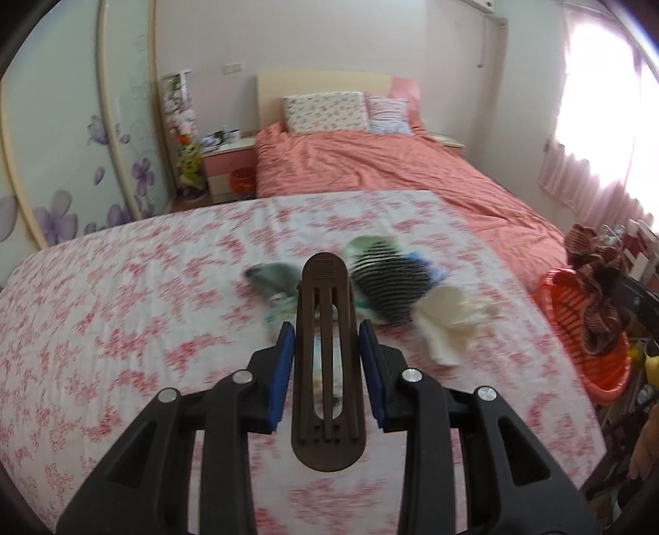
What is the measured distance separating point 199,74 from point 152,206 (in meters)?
1.151

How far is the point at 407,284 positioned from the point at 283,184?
980 mm

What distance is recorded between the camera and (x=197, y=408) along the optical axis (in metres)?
0.064

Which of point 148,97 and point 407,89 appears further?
point 407,89

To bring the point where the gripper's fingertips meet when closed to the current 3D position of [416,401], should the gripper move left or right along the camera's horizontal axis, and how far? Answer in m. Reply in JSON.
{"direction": "right", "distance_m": 0.027}

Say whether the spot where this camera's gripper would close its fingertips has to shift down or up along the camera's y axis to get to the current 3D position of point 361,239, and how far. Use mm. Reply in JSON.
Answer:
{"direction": "up", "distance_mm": 74}

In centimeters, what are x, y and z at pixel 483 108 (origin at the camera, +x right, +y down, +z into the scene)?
(186.9, -193.0, 216.0)

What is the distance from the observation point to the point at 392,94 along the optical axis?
1840mm

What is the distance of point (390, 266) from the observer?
0.875ft

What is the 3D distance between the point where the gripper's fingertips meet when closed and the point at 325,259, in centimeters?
4.0

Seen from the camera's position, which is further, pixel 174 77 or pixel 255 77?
pixel 255 77

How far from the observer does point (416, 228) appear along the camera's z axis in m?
0.379

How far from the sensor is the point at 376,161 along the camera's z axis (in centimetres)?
135.6

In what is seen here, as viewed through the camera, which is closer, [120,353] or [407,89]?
[120,353]

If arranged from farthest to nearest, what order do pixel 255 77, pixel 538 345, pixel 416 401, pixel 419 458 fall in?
pixel 255 77
pixel 538 345
pixel 416 401
pixel 419 458

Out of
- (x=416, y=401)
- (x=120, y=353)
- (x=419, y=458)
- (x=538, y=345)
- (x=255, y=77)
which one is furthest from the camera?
(x=255, y=77)

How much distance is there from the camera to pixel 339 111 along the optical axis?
1.723 m

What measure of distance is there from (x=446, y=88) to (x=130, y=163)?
291.0 centimetres

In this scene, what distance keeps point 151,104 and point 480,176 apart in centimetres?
250.2

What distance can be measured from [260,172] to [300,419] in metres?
1.399

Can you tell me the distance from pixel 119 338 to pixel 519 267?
1.019 m

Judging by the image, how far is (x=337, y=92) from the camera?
1685 millimetres

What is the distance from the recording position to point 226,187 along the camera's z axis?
1793mm

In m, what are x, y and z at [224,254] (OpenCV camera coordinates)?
(-0.140, -0.020, 0.322)

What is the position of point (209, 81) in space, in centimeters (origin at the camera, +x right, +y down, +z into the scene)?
(-96.4, -152.8, 146.5)

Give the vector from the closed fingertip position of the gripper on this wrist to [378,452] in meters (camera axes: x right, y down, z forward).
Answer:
(0.039, 0.108, 0.025)

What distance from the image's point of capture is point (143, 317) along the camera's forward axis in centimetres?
23.5
